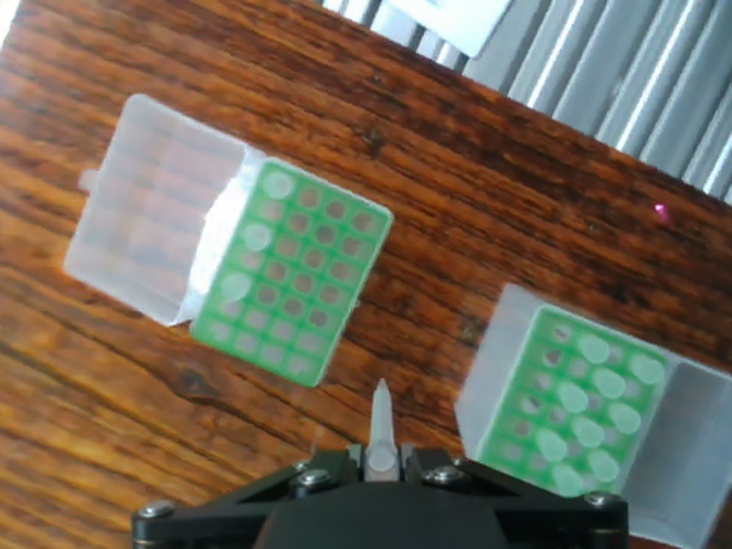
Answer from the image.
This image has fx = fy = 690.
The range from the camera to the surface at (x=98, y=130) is 54.9 centimetres.
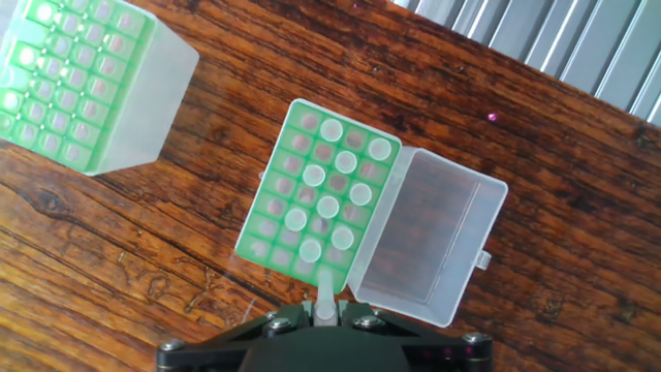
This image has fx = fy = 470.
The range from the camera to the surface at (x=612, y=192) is 47.3 centimetres.
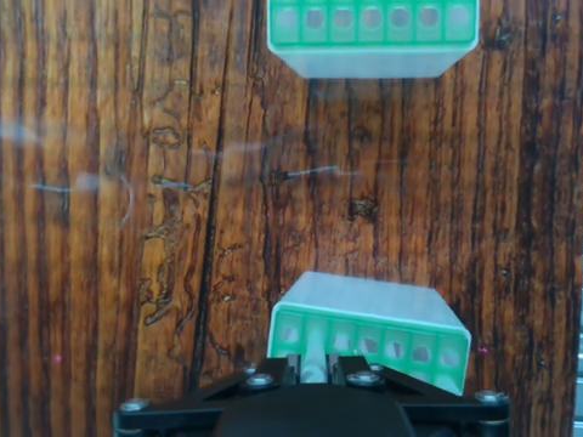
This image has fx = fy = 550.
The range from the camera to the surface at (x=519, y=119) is 44.1 centimetres.
